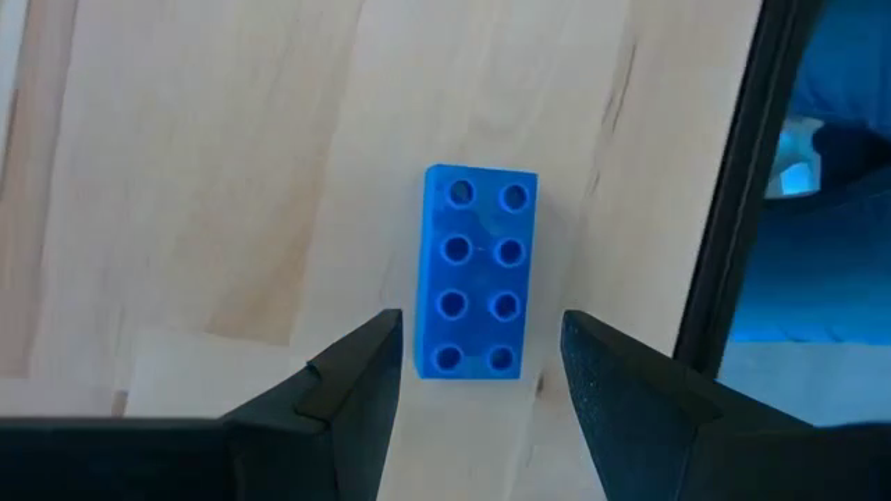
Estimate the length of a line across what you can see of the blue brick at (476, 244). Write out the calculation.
True span ~ 6.3 cm
Edges: (467, 379), (482, 167)
Span in the image = sqrt((482 - 467)**2 + (379 - 167)**2) = 213 px
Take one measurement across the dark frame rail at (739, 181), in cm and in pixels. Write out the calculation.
True span ~ 1.9 cm
Edges: (719, 176), (765, 189)
Span in the image = sqrt((765 - 719)**2 + (189 - 176)**2) = 48 px
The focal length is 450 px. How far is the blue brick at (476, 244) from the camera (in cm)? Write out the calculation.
Depth = focal length * true span / span in the image = 450 * 6.3 / 213 = 13.3 cm
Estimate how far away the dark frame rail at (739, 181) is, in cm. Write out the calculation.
Depth = focal length * true span / span in the image = 450 * 1.9 / 48 = 17.8 cm
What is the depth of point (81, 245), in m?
0.133
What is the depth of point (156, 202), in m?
0.135
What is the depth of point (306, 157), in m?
0.143
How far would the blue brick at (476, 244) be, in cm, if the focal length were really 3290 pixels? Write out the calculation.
Depth = focal length * true span / span in the image = 3290 * 6.3 / 213 = 97.3 cm
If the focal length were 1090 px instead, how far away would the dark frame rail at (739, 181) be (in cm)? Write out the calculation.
Depth = focal length * true span / span in the image = 1090 * 1.9 / 48 = 43.1 cm
